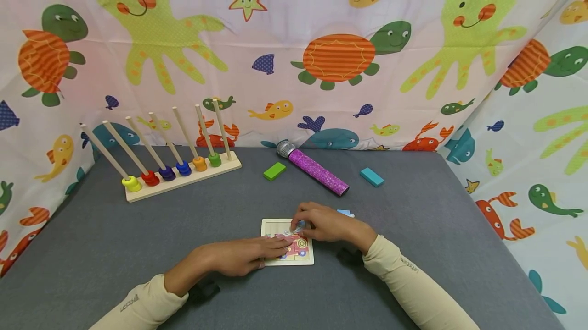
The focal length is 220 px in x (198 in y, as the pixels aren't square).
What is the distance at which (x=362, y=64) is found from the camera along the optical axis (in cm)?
48.3

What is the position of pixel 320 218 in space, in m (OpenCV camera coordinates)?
(0.053, 0.113, 0.428)

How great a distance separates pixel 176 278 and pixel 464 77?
0.738m

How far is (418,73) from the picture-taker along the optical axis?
500mm

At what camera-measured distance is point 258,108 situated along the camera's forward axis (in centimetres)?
57.3

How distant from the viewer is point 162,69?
1.584ft

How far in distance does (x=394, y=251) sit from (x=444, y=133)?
0.485m

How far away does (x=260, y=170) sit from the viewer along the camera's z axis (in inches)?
23.93

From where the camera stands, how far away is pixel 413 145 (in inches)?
27.44

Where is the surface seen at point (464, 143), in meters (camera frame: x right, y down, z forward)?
(0.527, -0.075, 0.682)

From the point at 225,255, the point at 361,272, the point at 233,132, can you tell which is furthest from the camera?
the point at 233,132

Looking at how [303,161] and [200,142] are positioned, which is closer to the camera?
[303,161]

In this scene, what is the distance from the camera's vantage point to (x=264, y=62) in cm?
47.9

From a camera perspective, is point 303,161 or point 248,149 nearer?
point 303,161

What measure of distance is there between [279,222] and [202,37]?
1.512 ft

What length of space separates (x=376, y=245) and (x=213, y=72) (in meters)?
0.517

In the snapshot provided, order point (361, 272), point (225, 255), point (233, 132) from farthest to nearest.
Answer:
point (233, 132) > point (361, 272) > point (225, 255)

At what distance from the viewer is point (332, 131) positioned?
2.087 feet

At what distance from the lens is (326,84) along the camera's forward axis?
0.521 meters

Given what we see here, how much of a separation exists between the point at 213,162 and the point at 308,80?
1.099 feet

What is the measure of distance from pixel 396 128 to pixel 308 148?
25.5cm

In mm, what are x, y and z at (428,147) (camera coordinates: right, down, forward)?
(430, -63, 705)

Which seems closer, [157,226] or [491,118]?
[157,226]
